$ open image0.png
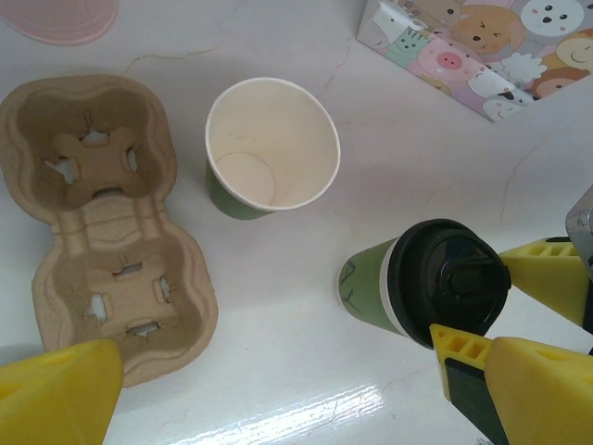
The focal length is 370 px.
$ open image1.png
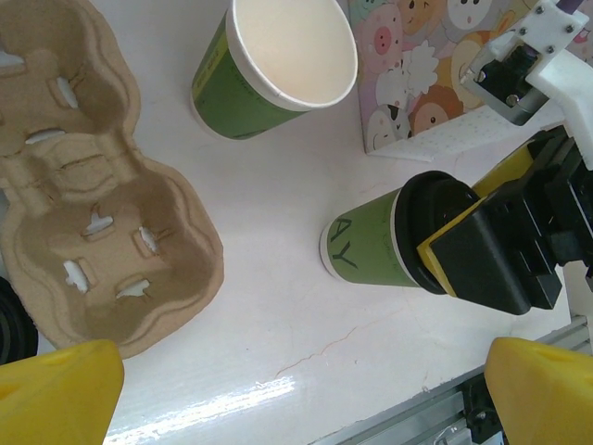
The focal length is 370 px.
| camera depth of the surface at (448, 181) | 25 cm |
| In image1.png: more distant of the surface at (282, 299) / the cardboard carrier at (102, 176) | the surface at (282, 299) |
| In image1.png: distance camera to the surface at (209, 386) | 26 cm |
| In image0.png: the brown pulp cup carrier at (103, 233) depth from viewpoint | 24 cm |
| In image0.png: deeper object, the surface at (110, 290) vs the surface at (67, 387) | the surface at (110, 290) |
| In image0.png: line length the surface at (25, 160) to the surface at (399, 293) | 26 cm |
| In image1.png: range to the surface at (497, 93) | 18 cm |
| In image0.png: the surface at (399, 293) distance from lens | 24 cm |
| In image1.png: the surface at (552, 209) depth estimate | 17 cm |
